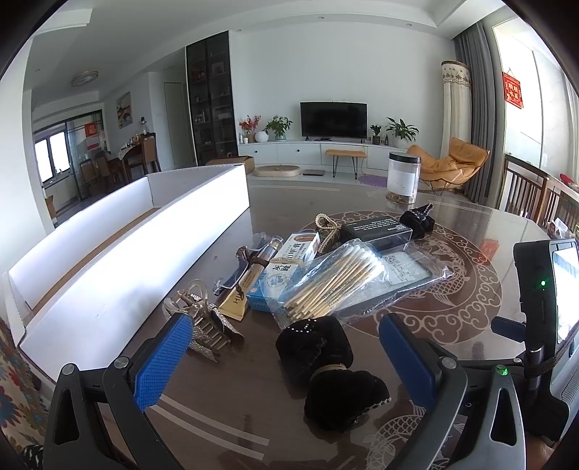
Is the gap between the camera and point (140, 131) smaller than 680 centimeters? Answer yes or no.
yes
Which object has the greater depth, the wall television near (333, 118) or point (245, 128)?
point (245, 128)
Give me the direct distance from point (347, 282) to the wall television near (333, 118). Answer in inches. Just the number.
116.9
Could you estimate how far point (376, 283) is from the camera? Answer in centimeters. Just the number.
24.9
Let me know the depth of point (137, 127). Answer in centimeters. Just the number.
346.8
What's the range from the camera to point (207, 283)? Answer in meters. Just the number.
0.284
